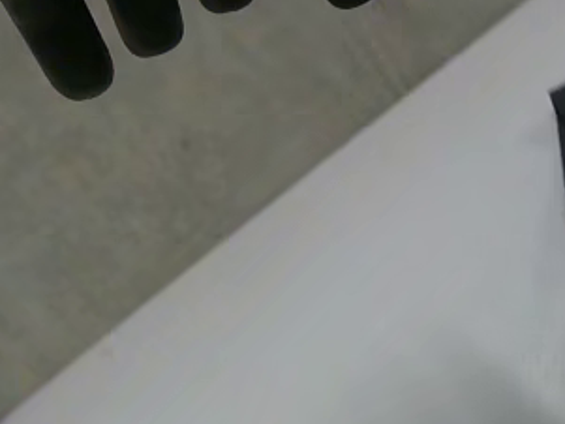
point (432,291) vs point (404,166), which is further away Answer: point (404,166)
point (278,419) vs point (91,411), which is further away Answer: point (91,411)
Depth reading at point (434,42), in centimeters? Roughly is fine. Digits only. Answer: 75
